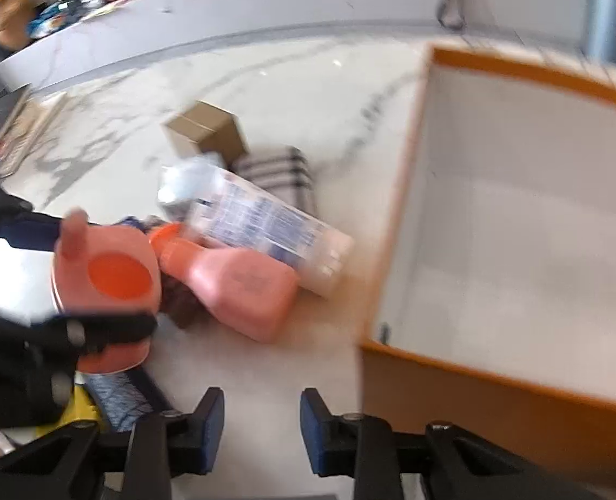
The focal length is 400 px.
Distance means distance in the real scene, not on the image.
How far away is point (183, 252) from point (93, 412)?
0.385ft

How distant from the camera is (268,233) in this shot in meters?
0.26

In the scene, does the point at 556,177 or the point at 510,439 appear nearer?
the point at 510,439

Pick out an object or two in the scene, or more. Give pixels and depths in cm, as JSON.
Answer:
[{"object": "orange box", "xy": [535, 413], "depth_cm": 11.3}]

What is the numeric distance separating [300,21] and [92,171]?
144.5 cm

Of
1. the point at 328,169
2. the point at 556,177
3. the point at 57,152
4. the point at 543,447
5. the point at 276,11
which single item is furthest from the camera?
the point at 276,11

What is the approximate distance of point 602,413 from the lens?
0.10 m

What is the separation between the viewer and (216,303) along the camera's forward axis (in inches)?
8.90

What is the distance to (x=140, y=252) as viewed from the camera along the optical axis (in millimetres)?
194

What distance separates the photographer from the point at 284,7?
1.49m

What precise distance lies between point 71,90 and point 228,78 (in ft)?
1.20

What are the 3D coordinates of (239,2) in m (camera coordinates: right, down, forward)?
(-0.259, -1.074, 1.496)

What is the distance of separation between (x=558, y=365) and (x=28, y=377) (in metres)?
0.27

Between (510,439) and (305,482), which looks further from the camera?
(305,482)

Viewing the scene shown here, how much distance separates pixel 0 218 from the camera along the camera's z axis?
15.7cm

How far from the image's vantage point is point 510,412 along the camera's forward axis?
4.72 inches

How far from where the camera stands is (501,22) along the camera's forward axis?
1335 millimetres

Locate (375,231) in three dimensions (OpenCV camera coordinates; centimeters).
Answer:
(4.9, -1.4, 29.4)
